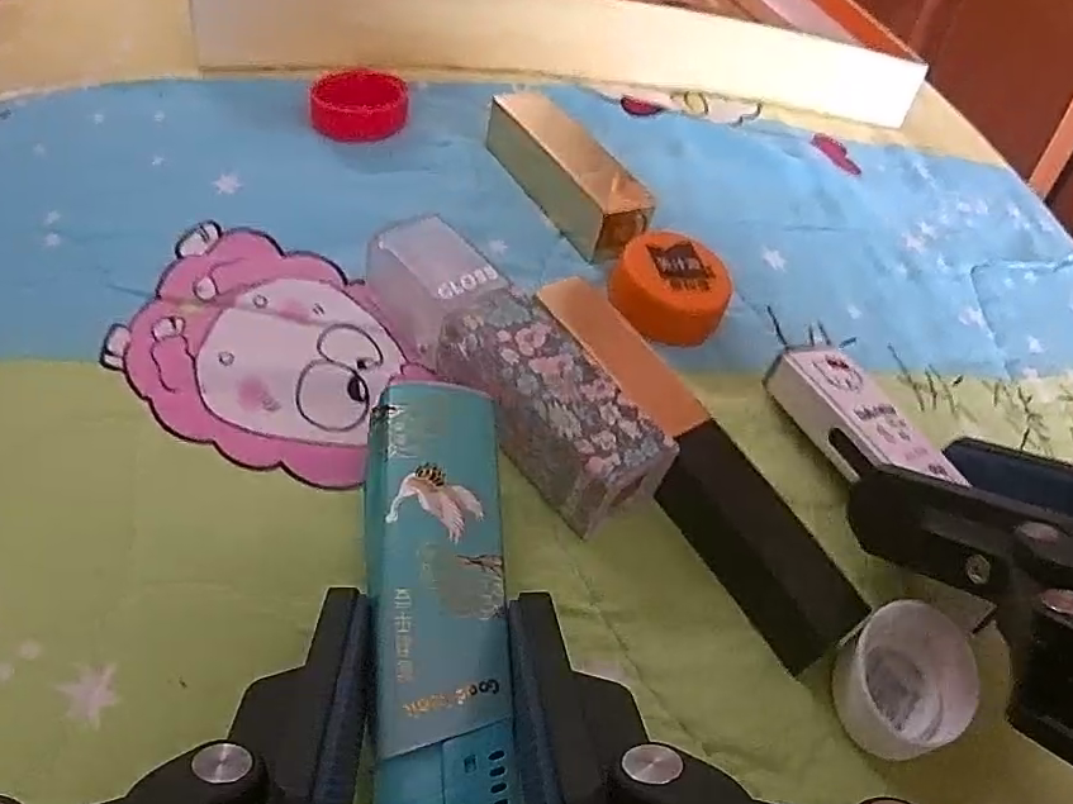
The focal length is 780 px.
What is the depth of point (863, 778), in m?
0.119
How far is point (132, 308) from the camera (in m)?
0.170
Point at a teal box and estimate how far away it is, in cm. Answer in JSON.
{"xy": [442, 542], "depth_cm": 12.3}
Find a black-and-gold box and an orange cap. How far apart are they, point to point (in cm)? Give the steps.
Black-and-gold box: at (712, 480), depth ~ 14.4 cm
Orange cap: at (674, 286), depth ~ 18.0 cm
Difference across the image ~ 4.3 cm
Depth difference = 18.0 - 14.4 = 3.6 cm
Distance = sqrt(difference across the image**2 + depth difference**2) = sqrt(4.3**2 + 3.6**2) = 5.6 cm
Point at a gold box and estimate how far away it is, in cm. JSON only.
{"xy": [568, 174], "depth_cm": 19.7}
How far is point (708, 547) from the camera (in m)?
0.144
